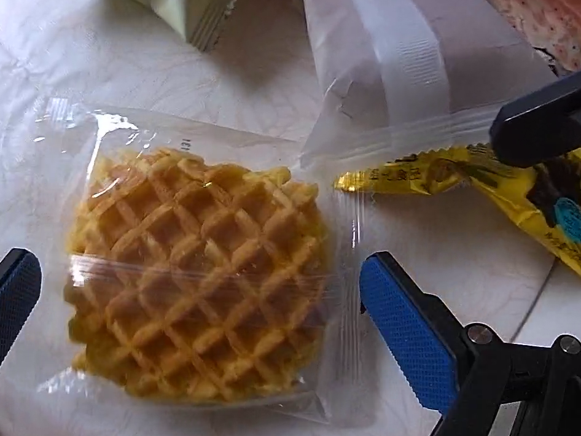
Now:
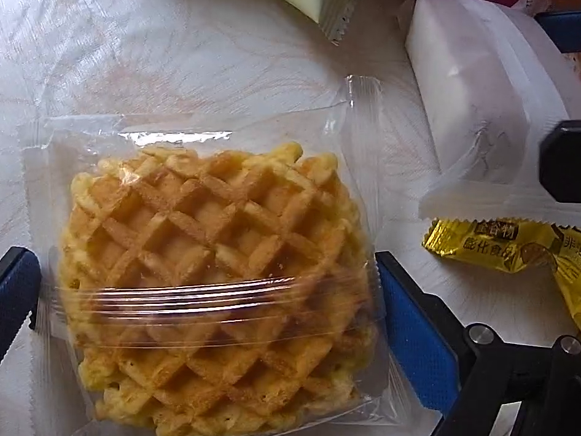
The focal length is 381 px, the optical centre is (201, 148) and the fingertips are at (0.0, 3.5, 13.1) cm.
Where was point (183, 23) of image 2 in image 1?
[96, 62]
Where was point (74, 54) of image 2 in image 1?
[19, 108]
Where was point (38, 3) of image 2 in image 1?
out of view
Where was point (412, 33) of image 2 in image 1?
[306, 16]
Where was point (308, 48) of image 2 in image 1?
[199, 53]
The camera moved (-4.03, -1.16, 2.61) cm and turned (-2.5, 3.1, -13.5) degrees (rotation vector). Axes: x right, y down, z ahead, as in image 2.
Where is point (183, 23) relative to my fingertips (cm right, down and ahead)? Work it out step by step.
Match in image 1: (96, 62)
Lens distortion: small
Without the rotation = (96, 62) rotated by (2.5, -3.1, 13.5) degrees = (98, 18)
Disparity in x = 98 − 183 = -85 px
Pixels from centre = 98 − 201 = -103 px
Depth = (focal length × move right − pixels from centre × move ahead) / disparity = (381 × (-4.03) − (-103) × 2.61) / (-85) = (-1535.43 − (-268.83)) / (-85) = -1266.6 / (-85) = 14.9 cm
Right of the camera ≈ -0.7 cm
Down from the camera ≈ -5.1 cm
From the fingertips = (right, down, depth) − fingertips = (-0.7, -5.1, 14.9) − (0.0, 3.5, 13.1) = (-0.7, -8.6, 1.8) cm
If I closed now, would that point be between the fingertips? no
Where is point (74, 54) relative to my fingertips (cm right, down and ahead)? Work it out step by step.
Match in image 1: (19, 108)
Lens distortion: too large to triangulate
Depth by eye ≈ 13.7 cm
Right of the camera ≈ -4.9 cm
Down from the camera ≈ -3.6 cm
From the fingertips = (right, down, depth) − fingertips = (-4.9, -3.6, 13.7) − (0.0, 3.5, 13.1) = (-4.9, -7.1, 0.6) cm
If I closed now, would that point be between the fingertips? no
